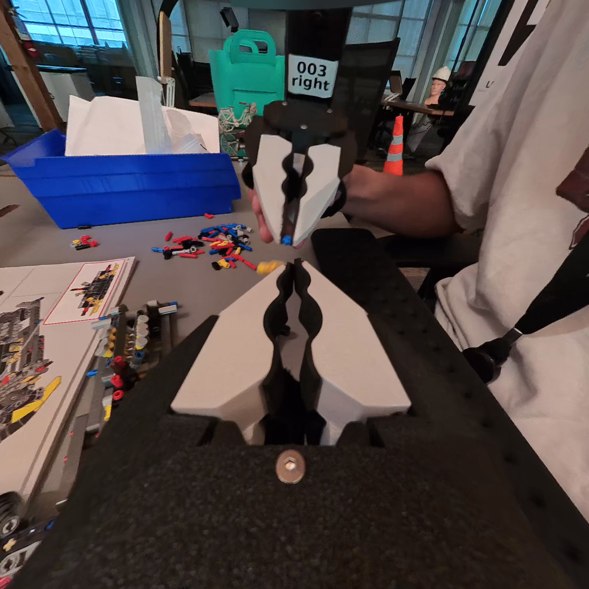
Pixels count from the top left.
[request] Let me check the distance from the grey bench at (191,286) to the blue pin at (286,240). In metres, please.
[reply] 0.192 m
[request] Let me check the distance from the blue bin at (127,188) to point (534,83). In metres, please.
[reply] 0.493 m
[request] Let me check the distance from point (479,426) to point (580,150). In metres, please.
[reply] 0.223 m
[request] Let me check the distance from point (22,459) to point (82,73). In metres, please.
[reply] 5.688 m
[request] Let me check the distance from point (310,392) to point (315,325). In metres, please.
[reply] 0.027 m
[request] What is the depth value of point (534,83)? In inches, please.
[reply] 8.8 in
